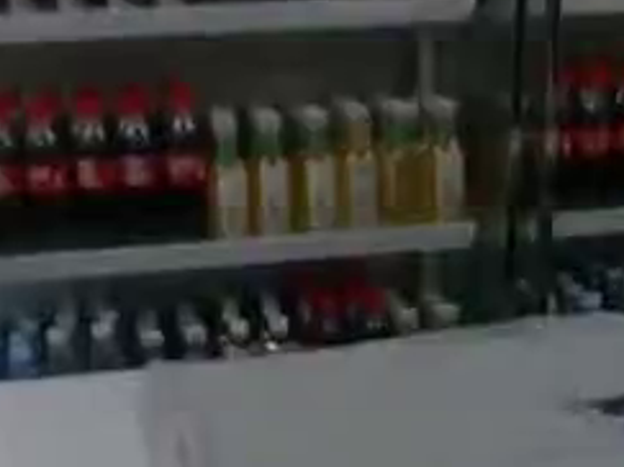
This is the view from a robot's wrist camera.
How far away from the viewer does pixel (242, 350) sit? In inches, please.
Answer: Looks like 53.3 in.
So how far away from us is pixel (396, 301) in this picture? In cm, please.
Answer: I'd say 147.8 cm.
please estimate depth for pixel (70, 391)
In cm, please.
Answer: 55.8 cm.
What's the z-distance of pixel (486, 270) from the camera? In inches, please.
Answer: 55.3 in, roughly.
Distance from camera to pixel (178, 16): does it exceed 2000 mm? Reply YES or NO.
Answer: NO
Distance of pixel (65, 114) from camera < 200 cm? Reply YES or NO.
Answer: YES
